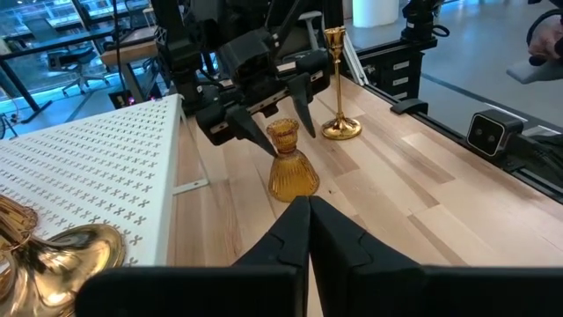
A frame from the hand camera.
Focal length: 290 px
Which one is more in the foreground, pixel <219, 242> or pixel <81, 77>?
Answer:
pixel <219, 242>
Which one is more in the foreground, pixel <156, 191> or pixel <216, 122>?
Answer:
pixel <156, 191>
Which one is more in the foreground, pixel <490, 249> or pixel <215, 296>?
Answer:
pixel <215, 296>
If I drew a straight line from pixel <156, 191> to pixel <215, 296>, how long would it be? A rough figure will do. Write numbers in words.
Answer:
one hundred ninety millimetres
Find the depth of pixel <469, 108>. A rough figure will do. Write numbers in words.
Answer:
two thousand three hundred two millimetres
Estimate the real-world distance between pixel <469, 108> and pixel <219, 242>. A rough figure will do. Write numbers in words.
Answer:
two thousand five hundred seventy-five millimetres
